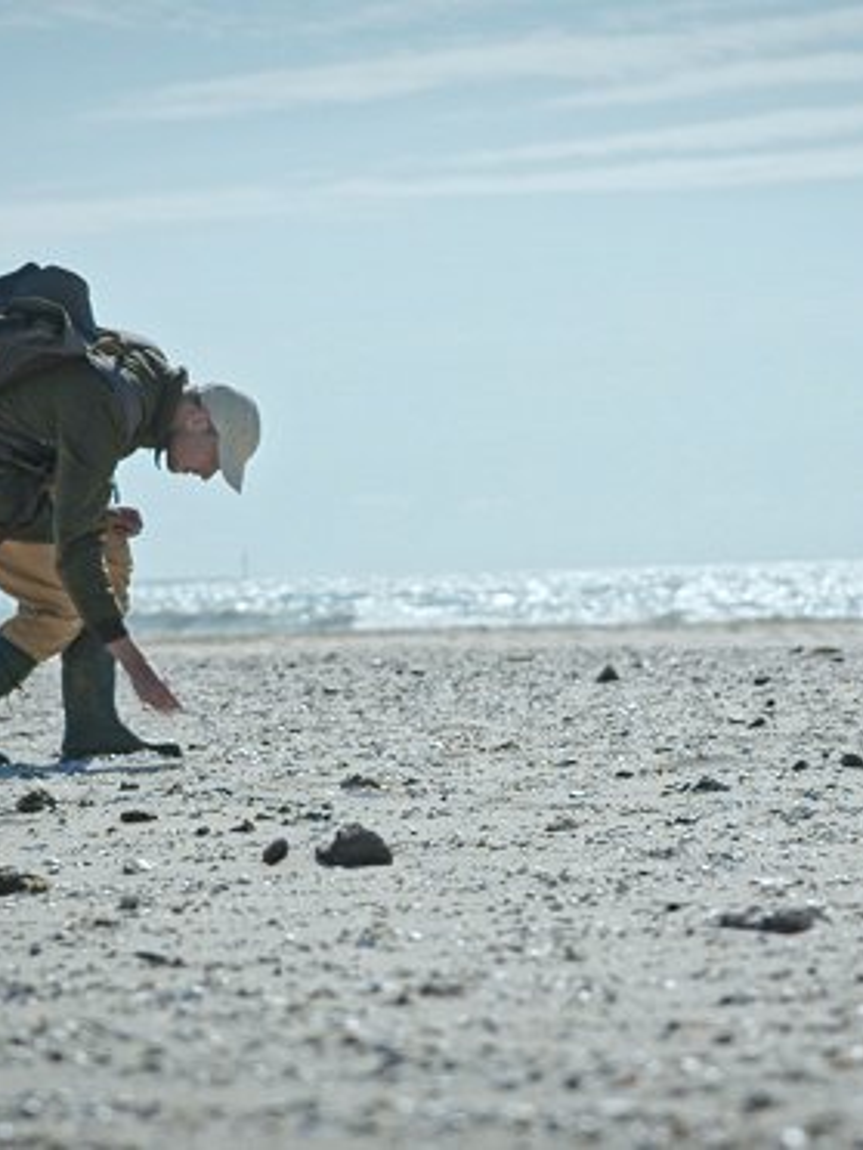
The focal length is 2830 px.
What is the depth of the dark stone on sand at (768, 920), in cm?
603.9
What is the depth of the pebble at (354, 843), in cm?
738.3
